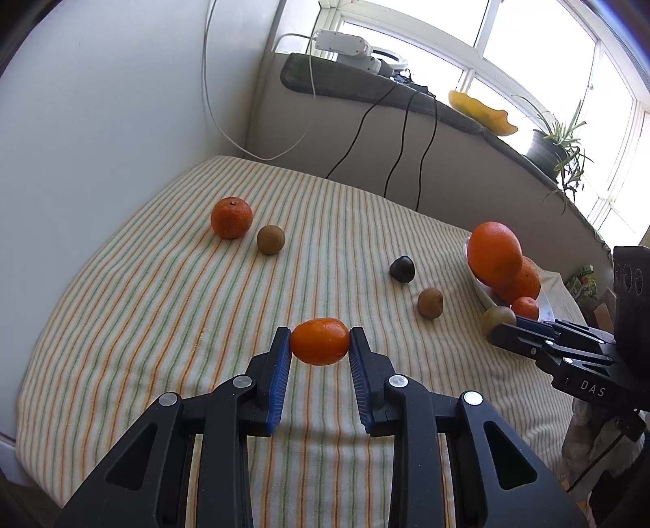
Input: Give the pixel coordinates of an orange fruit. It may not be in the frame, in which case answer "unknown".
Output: <320, 341>
